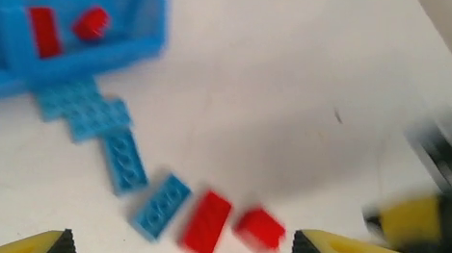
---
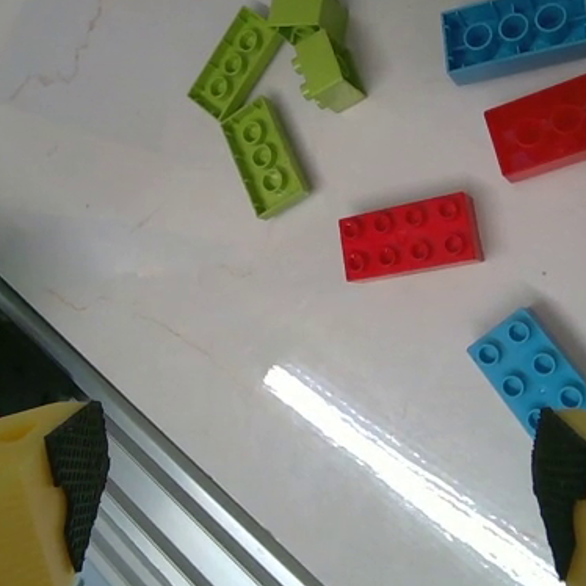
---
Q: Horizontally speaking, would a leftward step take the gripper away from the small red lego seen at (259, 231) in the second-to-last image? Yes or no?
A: Yes.
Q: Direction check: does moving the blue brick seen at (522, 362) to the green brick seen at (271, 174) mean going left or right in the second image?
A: left
